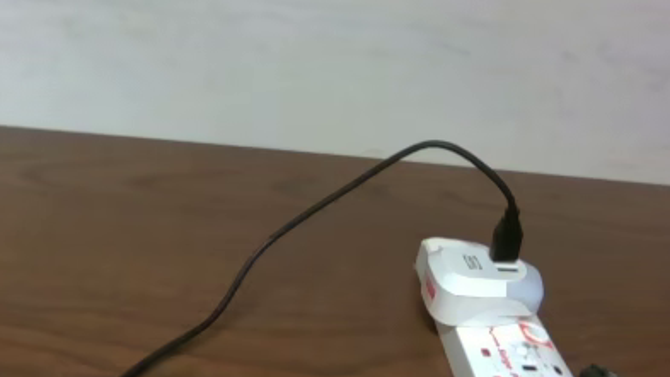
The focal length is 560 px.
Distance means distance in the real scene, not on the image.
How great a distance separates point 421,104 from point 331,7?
0.461 feet

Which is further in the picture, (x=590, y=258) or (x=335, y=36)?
(x=335, y=36)

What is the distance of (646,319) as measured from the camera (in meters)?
0.43

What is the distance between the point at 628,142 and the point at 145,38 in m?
0.53

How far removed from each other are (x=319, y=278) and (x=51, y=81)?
1.238ft

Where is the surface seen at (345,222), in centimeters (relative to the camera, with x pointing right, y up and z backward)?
(0.8, -3.1, -49.9)

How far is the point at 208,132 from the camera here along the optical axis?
60.9 centimetres

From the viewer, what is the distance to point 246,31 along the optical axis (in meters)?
0.57

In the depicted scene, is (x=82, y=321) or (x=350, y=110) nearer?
(x=82, y=321)

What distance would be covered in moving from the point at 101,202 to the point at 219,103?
18.0 centimetres

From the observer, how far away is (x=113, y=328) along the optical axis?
0.33 meters

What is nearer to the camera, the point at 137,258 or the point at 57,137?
the point at 137,258

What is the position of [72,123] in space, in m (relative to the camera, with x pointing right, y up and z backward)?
(-0.291, 0.072, -0.592)

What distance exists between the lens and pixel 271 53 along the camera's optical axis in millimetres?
578

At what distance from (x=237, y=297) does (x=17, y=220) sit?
204 millimetres

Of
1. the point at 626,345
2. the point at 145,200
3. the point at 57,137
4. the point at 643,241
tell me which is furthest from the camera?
the point at 57,137

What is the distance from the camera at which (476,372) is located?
314 millimetres

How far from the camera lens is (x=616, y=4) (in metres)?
0.59

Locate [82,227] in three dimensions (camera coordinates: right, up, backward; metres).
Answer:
(-0.207, -0.032, -0.432)

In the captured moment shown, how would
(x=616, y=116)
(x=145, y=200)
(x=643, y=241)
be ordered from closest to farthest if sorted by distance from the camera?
(x=145, y=200) → (x=643, y=241) → (x=616, y=116)

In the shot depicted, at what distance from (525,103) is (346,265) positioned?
30.7cm

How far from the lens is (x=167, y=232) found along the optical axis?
17.39 inches

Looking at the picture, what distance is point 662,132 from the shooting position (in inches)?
25.56
